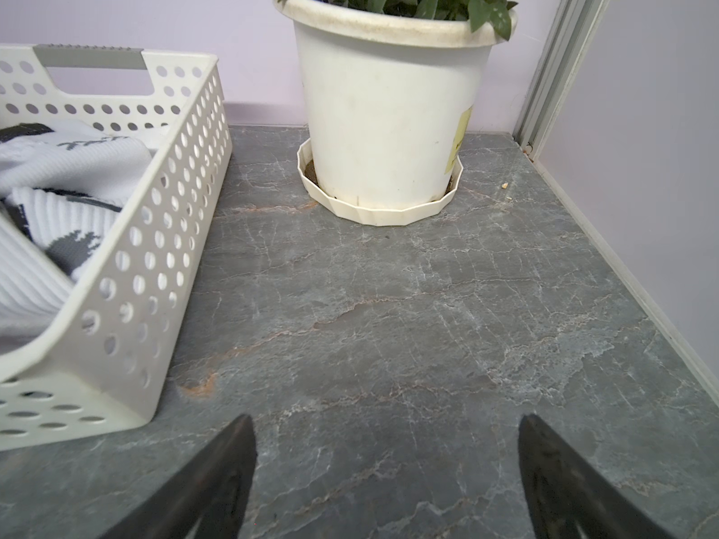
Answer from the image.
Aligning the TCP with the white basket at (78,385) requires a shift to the left.
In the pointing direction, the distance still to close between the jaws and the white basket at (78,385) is 0.8 inches.
